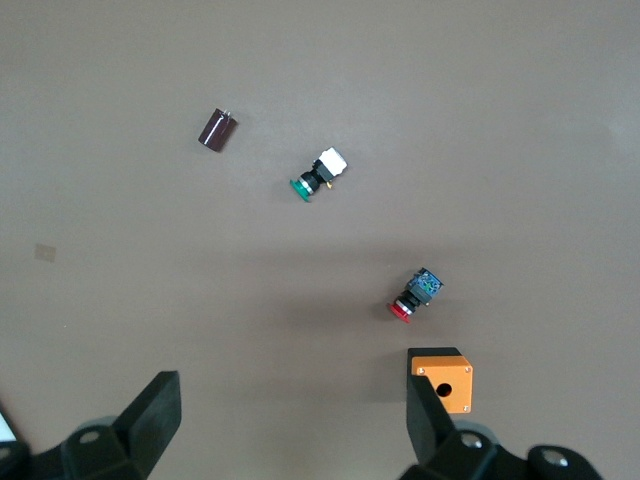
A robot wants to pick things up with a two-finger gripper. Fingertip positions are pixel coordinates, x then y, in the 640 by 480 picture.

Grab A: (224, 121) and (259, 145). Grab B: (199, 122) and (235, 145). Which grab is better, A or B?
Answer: B

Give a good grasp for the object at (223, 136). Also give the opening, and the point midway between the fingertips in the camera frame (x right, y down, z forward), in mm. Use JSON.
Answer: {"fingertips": [[203, 121], [234, 141]], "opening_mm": 50, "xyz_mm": [-144, -153, 537]}

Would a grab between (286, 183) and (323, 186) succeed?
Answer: No

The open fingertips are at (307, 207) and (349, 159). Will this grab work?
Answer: Yes

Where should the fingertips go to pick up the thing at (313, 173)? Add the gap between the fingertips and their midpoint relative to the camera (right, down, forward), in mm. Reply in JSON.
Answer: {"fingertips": [[306, 159], [333, 192]], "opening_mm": 59, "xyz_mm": [-4, -92, 544]}

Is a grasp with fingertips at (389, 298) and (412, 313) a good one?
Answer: Yes

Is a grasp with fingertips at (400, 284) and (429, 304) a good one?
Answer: Yes

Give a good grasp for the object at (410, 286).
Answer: [[399, 282], [430, 305]]

